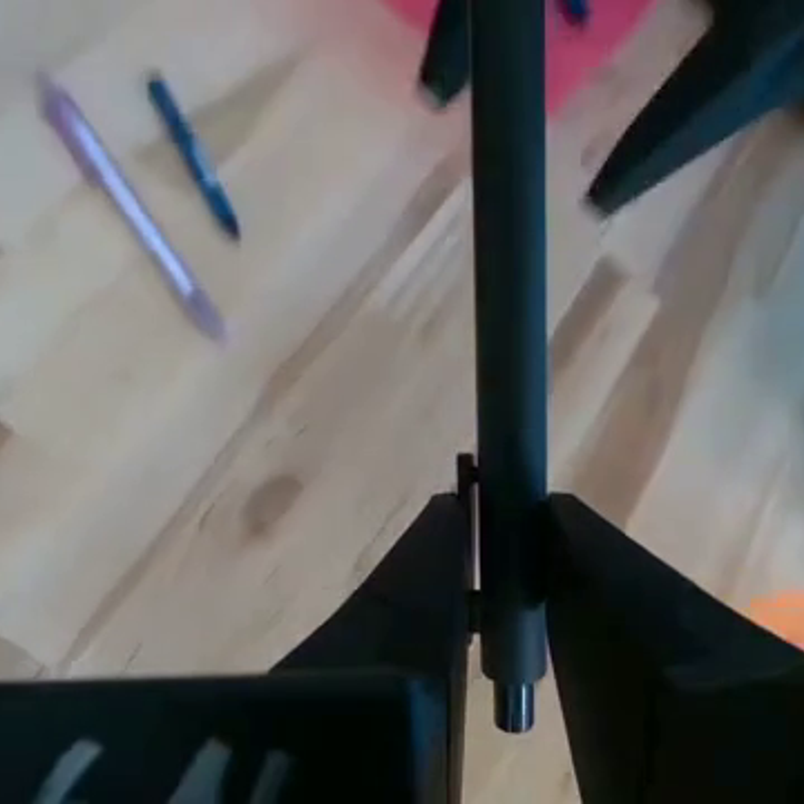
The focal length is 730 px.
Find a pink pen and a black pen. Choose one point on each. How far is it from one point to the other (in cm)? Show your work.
Pink pen: at (63, 115), depth ≈ 32.6 cm
Black pen: at (157, 90), depth ≈ 34.4 cm
Gap across the image ≈ 4.0 cm
Depth gap = 34.4 − 32.6 = 1.8 cm
Straight-line distance = √(gap across the image² + depth gap²) = √(4.0² + 1.8²) = 4.4 cm
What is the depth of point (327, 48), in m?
0.38
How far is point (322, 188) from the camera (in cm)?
36.3
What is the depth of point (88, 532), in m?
0.29
